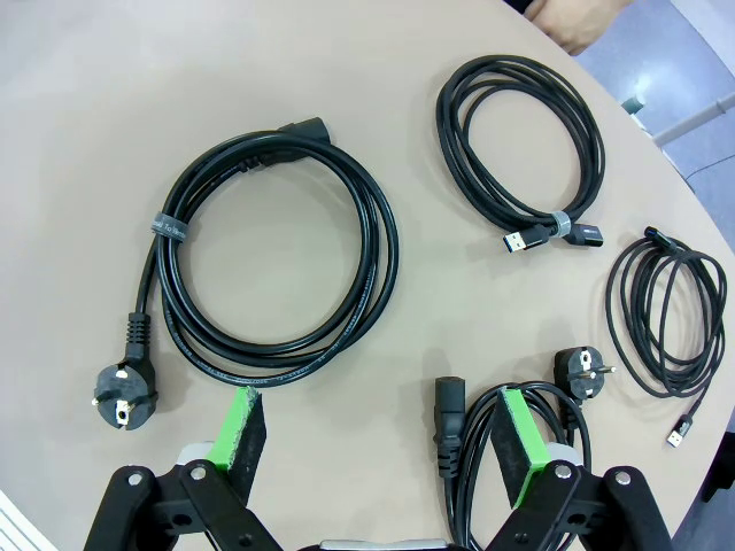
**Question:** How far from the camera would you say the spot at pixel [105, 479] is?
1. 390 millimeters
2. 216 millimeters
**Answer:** 2

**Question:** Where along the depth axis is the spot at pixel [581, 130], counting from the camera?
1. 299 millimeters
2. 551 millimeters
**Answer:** 1

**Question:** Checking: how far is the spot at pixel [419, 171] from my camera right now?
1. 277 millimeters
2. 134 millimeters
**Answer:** 1

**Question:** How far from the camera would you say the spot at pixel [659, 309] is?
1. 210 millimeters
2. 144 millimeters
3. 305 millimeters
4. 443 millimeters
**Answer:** 3

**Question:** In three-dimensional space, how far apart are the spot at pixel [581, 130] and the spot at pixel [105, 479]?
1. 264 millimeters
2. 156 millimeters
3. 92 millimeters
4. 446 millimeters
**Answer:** 4

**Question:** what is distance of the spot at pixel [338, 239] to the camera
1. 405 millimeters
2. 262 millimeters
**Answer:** 2

